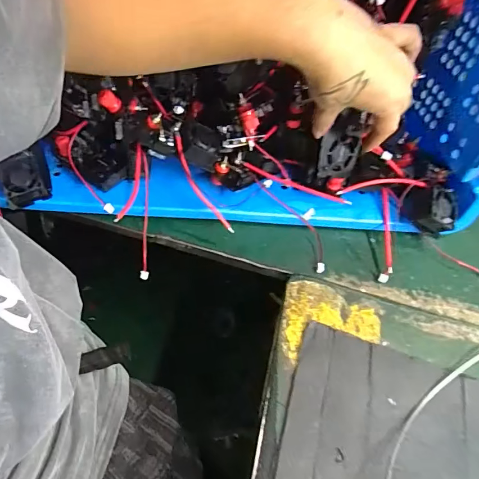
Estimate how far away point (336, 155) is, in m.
0.415
